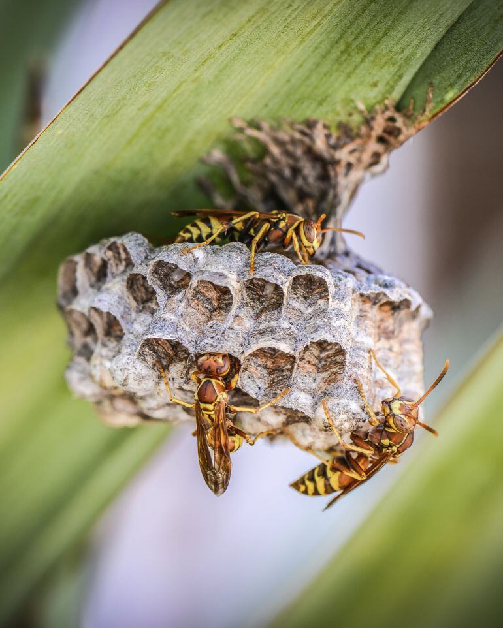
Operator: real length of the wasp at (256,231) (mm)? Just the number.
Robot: 20
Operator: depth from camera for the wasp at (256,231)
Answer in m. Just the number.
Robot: 0.088
